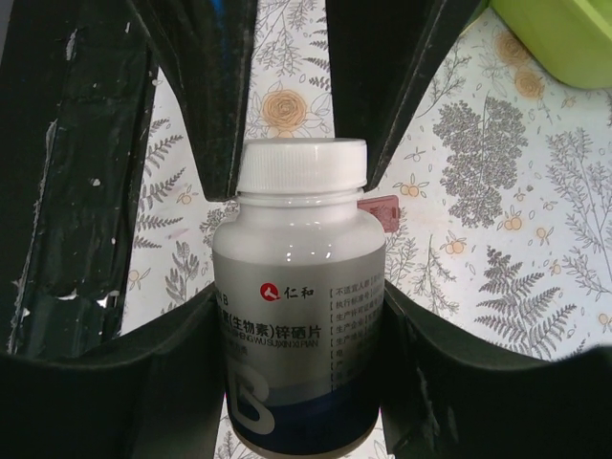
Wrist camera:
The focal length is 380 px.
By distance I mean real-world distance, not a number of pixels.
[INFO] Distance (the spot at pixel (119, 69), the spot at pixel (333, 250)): 33.0 cm
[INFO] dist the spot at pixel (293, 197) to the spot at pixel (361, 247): 2.2 cm
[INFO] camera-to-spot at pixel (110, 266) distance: 29.6 cm
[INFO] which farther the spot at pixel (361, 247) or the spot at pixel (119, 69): the spot at pixel (119, 69)
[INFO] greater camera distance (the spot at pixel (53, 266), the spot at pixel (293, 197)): the spot at pixel (53, 266)
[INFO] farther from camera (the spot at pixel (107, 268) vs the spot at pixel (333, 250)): the spot at pixel (107, 268)
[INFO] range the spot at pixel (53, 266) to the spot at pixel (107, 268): 4.1 cm
